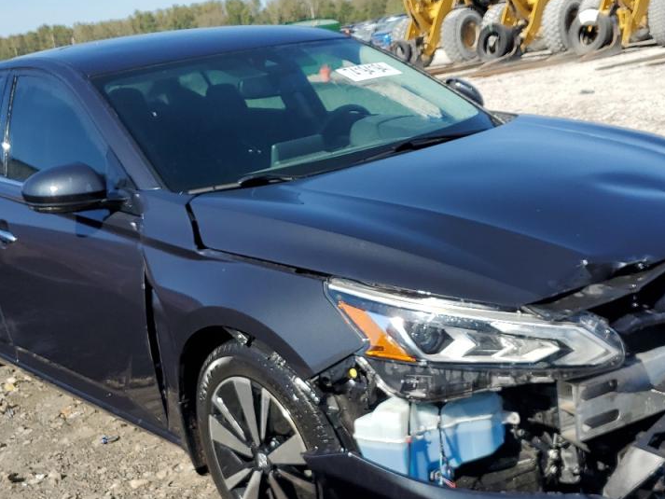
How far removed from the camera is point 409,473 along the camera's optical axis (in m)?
2.56

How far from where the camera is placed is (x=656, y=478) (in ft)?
8.06

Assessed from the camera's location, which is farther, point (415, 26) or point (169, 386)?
point (415, 26)

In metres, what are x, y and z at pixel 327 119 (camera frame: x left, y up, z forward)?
(0.02, 0.50, 3.91)

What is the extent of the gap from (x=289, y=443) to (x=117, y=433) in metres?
1.84

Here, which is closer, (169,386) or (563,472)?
(563,472)

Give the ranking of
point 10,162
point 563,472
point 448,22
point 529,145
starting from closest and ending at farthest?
point 563,472, point 529,145, point 10,162, point 448,22

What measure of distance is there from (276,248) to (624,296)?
0.99 meters

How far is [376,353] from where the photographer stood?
8.52ft

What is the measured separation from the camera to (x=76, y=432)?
465 cm

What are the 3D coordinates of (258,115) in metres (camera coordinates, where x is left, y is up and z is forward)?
(0.28, 0.51, 3.84)

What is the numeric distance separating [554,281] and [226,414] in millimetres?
1187

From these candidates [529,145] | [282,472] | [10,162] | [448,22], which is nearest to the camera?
[282,472]

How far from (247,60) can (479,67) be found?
1885 cm

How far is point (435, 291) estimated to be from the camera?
2.56 meters

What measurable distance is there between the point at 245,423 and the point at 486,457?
860 mm

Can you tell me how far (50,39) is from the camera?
67577 millimetres

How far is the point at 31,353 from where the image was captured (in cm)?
427

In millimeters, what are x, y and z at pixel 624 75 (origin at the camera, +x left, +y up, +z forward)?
(-4721, 2817, 16326)

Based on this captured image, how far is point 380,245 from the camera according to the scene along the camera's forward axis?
275 cm

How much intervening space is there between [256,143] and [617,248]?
4.94 ft

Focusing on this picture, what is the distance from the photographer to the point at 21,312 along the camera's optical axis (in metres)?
4.20

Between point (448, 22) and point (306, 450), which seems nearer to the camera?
point (306, 450)
